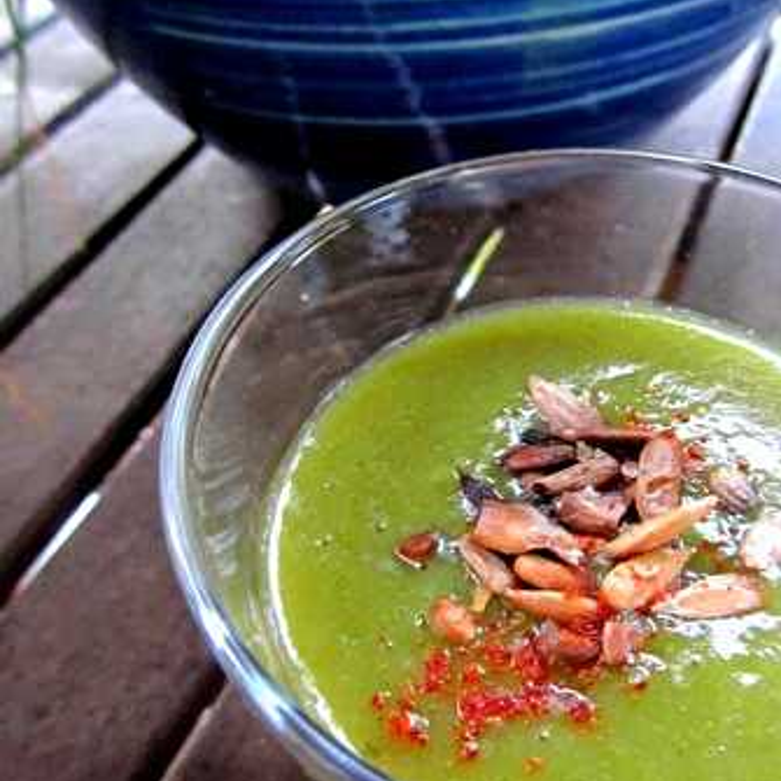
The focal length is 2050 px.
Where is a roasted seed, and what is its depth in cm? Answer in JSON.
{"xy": [658, 530], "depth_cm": 18.6}
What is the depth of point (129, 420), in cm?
22.0
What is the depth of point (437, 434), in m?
0.204
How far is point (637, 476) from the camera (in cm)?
19.2
